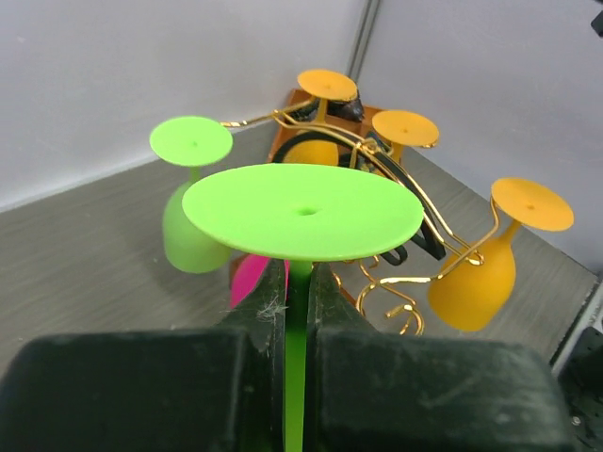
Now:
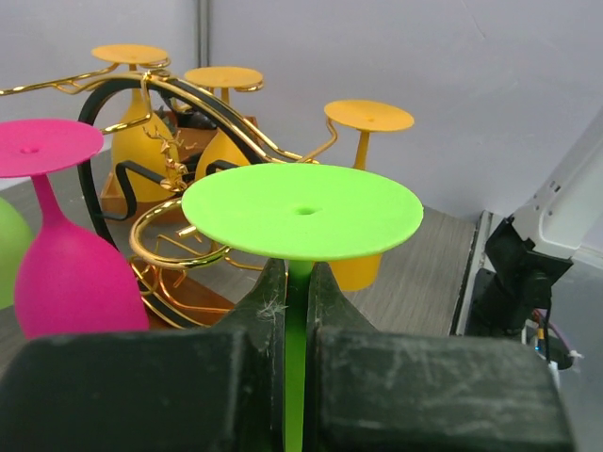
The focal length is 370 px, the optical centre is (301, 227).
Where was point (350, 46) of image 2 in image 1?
[517, 66]
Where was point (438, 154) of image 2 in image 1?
[580, 196]
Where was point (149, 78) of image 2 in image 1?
[358, 147]
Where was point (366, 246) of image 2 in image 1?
moved
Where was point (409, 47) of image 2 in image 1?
[586, 81]
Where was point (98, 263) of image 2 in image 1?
hidden
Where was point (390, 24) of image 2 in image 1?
[572, 53]
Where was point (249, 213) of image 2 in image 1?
moved
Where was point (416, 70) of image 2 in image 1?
[586, 106]
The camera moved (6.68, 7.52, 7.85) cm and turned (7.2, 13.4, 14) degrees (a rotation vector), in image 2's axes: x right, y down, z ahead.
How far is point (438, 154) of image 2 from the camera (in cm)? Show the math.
Match in image 1: (580, 196)
Lens distortion: small
With the camera's turn undone = (580, 196) rotated by (-7.2, -13.4, -14) degrees = (453, 195)
Parallax in y = 195 − 154 = 41 px
Pixels from centre = 195 − 227 = -32 px
Depth = (focal length × move down − pixels from centre × move ahead) / parallax = (370 × 7.52 − (-32) × 7.85) / 41 = (2782.4 − (-251.2)) / 41 = 3033.6 / 41 = 74.0 cm
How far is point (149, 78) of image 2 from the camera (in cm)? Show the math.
Match in image 1: (358, 147)
Lens distortion: small
With the camera's turn undone = (358, 147) rotated by (-7.2, -13.4, -14) degrees = (256, 194)
Parallax in y = 194 − 78 = 116 px
Pixels from centre = 194 − 227 = -33 px
Depth = (focal length × move down − pixels from centre × move ahead) / parallax = (370 × 7.52 − (-33) × 7.85) / 116 = (2782.4 − (-259.05)) / 116 = 3041.45 / 116 = 26.2 cm
